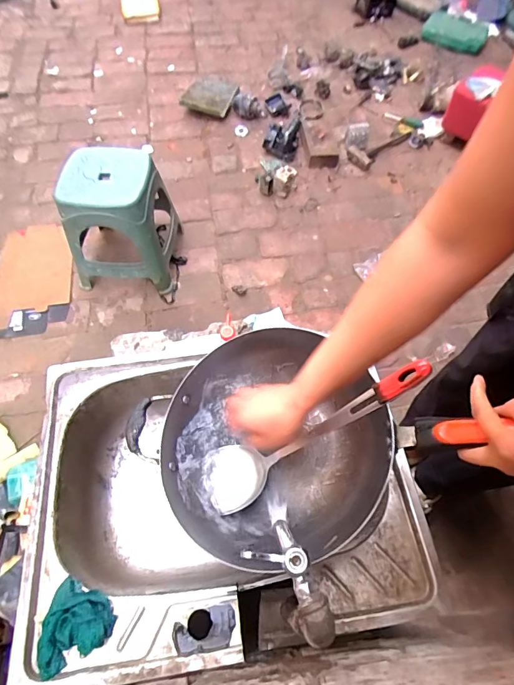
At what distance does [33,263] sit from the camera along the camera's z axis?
1291mm

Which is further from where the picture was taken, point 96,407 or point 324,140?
point 324,140

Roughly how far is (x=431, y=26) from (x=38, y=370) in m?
2.59

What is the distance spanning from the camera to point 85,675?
0.46 metres

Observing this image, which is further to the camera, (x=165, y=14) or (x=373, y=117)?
(x=165, y=14)

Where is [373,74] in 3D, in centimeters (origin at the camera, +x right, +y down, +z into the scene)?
(55.3, -127.3, 189.8)

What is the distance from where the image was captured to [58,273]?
1.27 metres

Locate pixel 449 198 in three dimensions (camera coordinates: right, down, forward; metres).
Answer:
(0.151, -0.113, 0.313)

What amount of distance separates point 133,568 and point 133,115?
5.443ft

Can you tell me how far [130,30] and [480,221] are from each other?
2.27m

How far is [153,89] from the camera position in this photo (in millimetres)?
1729

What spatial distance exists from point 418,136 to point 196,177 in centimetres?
97.0

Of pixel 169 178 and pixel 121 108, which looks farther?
pixel 121 108

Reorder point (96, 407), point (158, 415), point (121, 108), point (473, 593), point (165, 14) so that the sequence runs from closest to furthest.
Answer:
point (96, 407)
point (158, 415)
point (473, 593)
point (121, 108)
point (165, 14)

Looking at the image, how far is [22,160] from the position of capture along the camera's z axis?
58.99 inches

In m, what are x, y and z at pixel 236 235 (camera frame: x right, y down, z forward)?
(-0.073, -0.371, 1.387)

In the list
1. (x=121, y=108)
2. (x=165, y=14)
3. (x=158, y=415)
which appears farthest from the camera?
(x=165, y=14)

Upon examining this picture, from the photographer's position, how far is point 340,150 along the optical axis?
63.25 inches

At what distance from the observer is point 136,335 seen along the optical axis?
100.6 centimetres

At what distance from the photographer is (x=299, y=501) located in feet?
1.87

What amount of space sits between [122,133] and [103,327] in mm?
865

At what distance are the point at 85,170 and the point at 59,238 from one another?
352mm

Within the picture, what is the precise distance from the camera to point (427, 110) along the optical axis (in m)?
1.78
